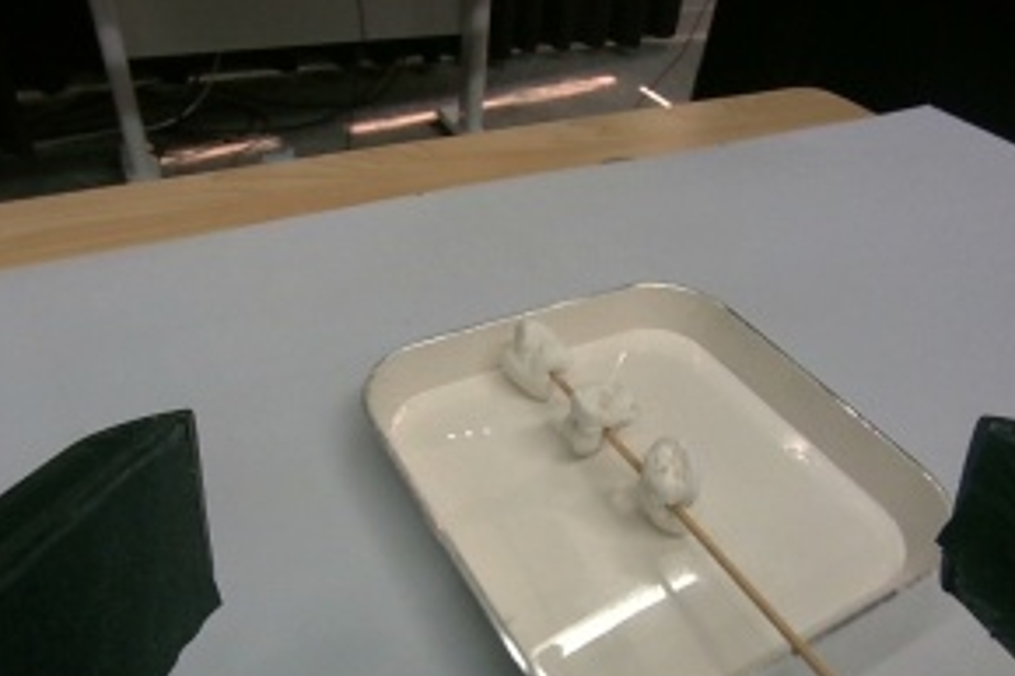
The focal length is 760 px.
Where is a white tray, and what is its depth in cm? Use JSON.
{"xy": [635, 632], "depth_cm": 21.1}
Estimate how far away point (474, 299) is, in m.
0.321
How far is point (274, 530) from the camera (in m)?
0.226
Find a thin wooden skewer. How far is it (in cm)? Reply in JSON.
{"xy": [799, 646], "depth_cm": 19.4}
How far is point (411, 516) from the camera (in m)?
0.234
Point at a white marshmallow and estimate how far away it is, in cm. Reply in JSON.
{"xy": [537, 355], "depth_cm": 28.2}
